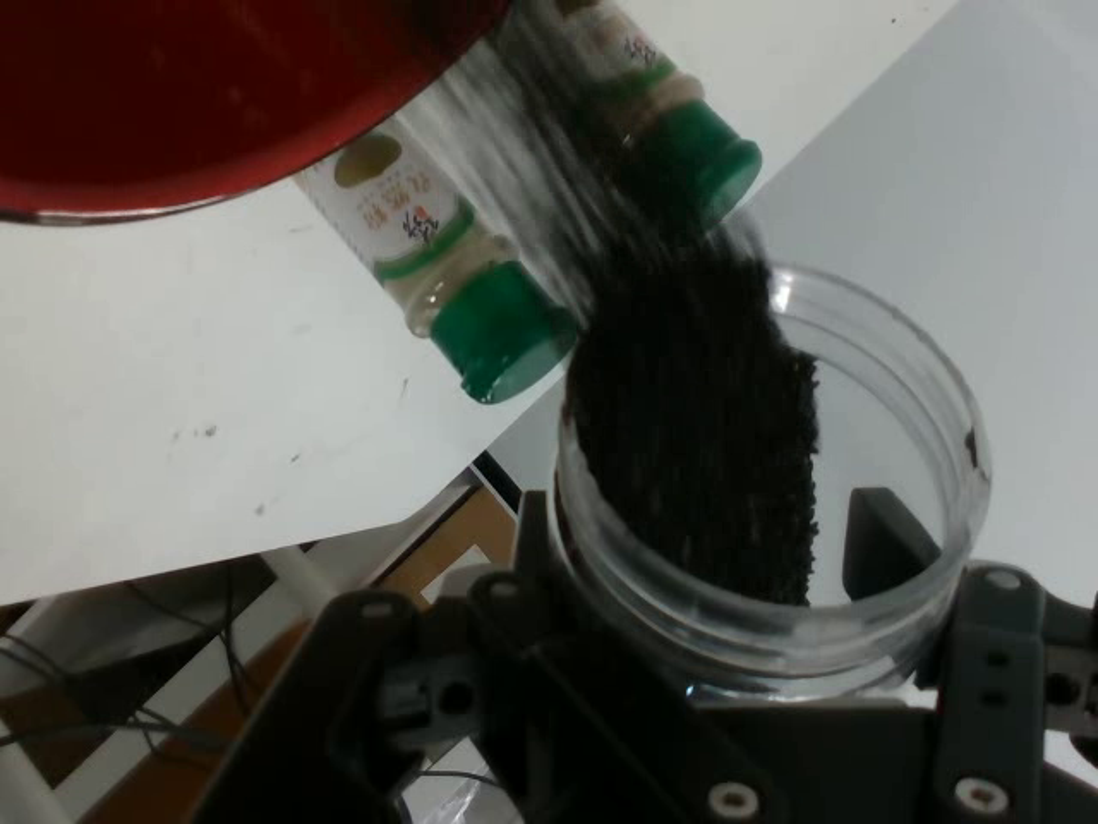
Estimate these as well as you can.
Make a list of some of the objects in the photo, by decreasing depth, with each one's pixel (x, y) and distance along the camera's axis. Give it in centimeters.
1. seasoning bottle: [680, 160], 28.0 cm
2. seasoning bottle: [457, 284], 27.6 cm
3. red pan: [110, 109], 18.4 cm

